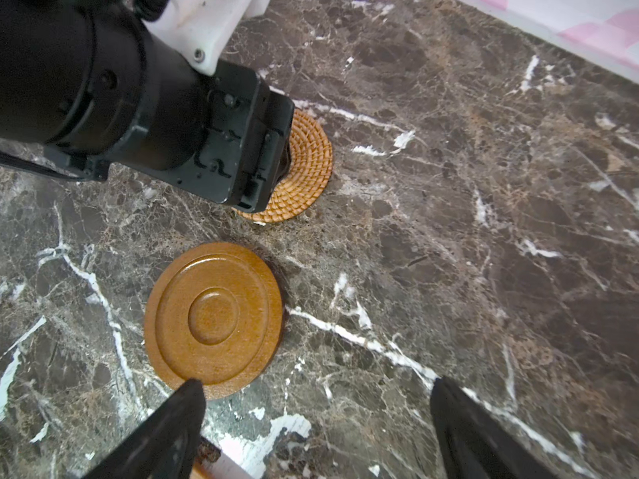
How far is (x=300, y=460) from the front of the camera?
0.187 meters

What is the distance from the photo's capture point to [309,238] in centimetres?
22.4

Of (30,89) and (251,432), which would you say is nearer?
(30,89)

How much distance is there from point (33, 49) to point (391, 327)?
21.5cm

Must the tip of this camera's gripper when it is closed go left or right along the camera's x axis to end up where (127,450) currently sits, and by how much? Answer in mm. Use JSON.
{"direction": "left", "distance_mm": 43}

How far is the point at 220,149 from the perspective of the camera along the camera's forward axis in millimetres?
140

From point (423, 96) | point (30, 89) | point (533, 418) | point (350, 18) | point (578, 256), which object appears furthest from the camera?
point (350, 18)

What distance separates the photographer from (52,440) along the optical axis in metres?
0.203

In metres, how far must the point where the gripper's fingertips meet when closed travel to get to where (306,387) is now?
0.116

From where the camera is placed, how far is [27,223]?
0.823 feet

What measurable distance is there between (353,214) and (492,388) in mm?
152

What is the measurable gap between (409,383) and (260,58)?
0.309 metres

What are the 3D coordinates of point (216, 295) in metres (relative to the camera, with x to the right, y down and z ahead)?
(-0.083, 0.042, 0.215)

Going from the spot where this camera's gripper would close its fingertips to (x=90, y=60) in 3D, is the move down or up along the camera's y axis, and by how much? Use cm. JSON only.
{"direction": "up", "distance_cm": 10.3}

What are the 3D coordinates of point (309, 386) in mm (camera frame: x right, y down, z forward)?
(-8, 101, 198)

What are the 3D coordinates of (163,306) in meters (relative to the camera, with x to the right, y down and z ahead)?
(-0.124, 0.050, 0.212)

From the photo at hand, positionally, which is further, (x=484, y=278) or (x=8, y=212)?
(x=8, y=212)

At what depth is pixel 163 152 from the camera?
12.3cm

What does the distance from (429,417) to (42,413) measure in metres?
0.296

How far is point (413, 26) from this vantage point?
27.0cm

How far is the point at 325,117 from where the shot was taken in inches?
9.93

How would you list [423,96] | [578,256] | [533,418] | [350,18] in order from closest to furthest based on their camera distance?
[533,418] → [578,256] → [423,96] → [350,18]

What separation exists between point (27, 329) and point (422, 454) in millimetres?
328

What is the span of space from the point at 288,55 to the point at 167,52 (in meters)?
0.193

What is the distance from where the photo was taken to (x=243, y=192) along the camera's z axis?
15.4 cm

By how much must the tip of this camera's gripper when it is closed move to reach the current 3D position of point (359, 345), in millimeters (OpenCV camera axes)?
(32, 24, 107)

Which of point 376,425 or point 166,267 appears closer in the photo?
point 376,425
